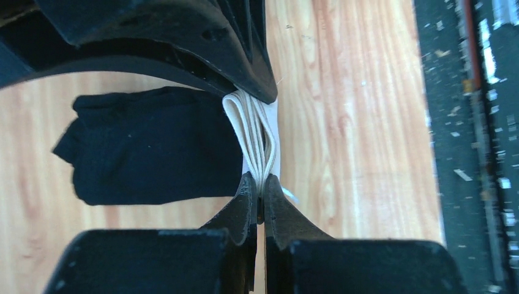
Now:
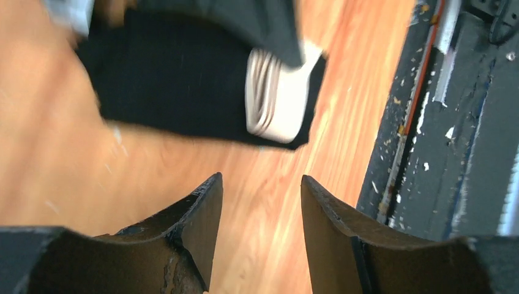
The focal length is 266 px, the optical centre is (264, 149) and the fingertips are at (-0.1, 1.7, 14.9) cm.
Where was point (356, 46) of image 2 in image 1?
[349, 29]
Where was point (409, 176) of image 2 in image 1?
[509, 146]
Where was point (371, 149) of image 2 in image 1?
[429, 138]
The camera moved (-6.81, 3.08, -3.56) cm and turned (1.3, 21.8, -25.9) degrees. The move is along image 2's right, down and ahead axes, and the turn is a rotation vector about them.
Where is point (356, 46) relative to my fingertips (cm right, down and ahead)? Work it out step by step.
Match in image 1: (349, 29)
Lens distortion: small
With the camera's turn undone = (349, 29) rotated by (-1.3, -21.8, 25.9) degrees = (286, 68)
Disparity in x = 286 − 356 = -70 px
Pixels from centre = 286 − 264 = 22 px
Depth = (focal length × move right − pixels from centre × move ahead) ÷ disparity = (266 × (-6.81) − 22 × (-3.56)) ÷ (-70) = (-1811.46 − (-78.32)) ÷ (-70) = -1733.14 ÷ (-70) = 24.8 cm
Right of the camera = (x − centre x) × depth ÷ focal length = (356 − 264) × 24.8 ÷ 266 = 8.6 cm
Down from the camera = (y − centre y) × depth ÷ focal length = (46 − 149) × 24.8 ÷ 266 = -9.6 cm
Offset = (right, down, depth) − fingertips = (8.6, -9.6, 24.8) − (-0.1, 1.7, 14.9) = (8.7, -11.3, 9.9) cm
Between the fingers? no
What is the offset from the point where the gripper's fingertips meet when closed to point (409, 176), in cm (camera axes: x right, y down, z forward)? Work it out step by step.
Match in image 1: (509, 146)
Lens distortion: small
With the camera's turn undone = (509, 146) rotated by (-1.3, -21.8, 25.9) degrees = (350, 218)
Disparity in x = 350 − 409 = -59 px
Pixels from centre = 350 − 264 = 86 px
Depth = (focal length × move right − pixels from centre × move ahead) ÷ disparity = (266 × (-6.81) − 86 × (-3.56)) ÷ (-59) = (-1811.46 − (-306.16)) ÷ (-59) = -1505.3 ÷ (-59) = 25.5 cm
Right of the camera ≈ 14.1 cm
Down from the camera ≈ 2.6 cm
Offset = (right, down, depth) − fingertips = (14.1, 2.6, 25.5) − (-0.1, 1.7, 14.9) = (14.2, 0.9, 10.6) cm
Between the fingers? no
